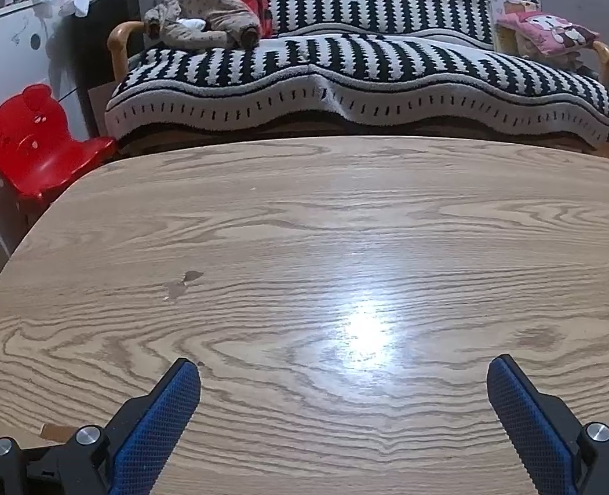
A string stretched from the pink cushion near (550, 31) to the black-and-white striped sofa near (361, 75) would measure 78 cm.
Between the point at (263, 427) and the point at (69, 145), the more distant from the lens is the point at (69, 145).
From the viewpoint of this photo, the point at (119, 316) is 29 cm away.
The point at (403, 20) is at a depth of 114 cm.
